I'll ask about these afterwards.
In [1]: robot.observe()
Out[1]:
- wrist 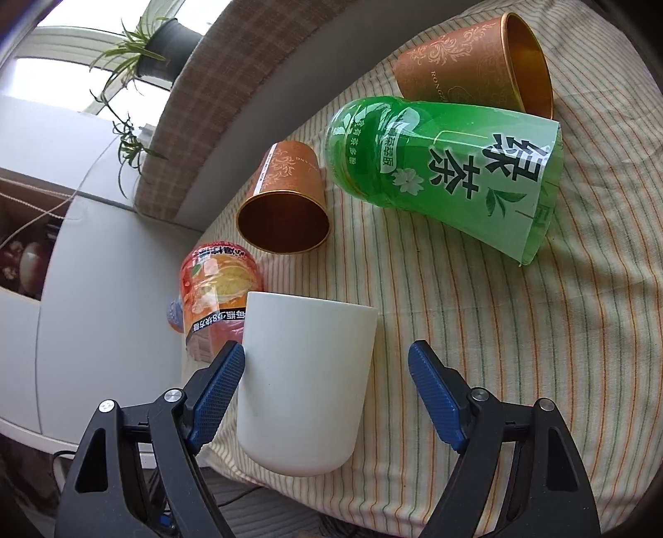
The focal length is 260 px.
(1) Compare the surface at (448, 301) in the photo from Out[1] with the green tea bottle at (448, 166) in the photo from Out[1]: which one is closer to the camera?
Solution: the green tea bottle at (448, 166) in the photo from Out[1]
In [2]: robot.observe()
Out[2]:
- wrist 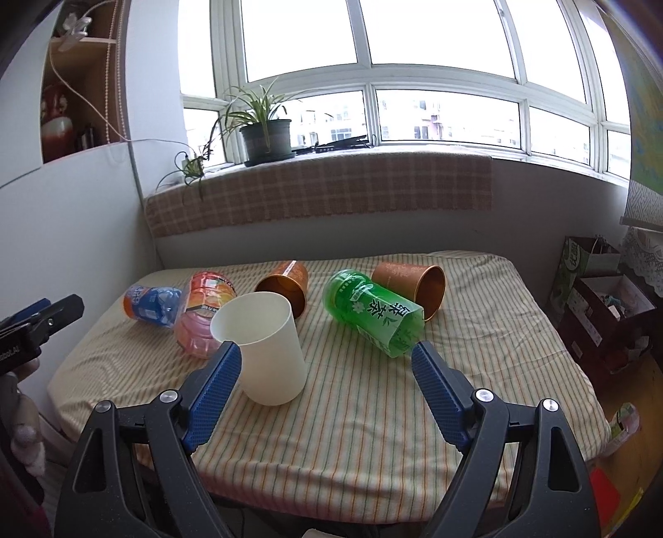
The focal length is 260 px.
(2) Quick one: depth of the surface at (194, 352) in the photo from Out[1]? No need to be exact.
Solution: 0.18 m
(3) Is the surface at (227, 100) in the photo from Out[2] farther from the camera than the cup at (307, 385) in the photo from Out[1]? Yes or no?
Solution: yes
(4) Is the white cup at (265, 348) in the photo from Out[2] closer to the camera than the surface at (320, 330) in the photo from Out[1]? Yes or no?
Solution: no
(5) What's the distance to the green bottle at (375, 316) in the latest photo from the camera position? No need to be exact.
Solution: 0.26 m
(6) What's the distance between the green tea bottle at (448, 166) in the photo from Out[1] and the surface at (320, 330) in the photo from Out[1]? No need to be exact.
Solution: 0.08 m
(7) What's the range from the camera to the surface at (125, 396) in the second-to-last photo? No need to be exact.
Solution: 0.40 m
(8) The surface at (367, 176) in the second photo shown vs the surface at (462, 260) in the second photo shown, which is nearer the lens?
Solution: the surface at (462, 260) in the second photo shown
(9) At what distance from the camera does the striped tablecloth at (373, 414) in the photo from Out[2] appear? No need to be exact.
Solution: 0.21 m
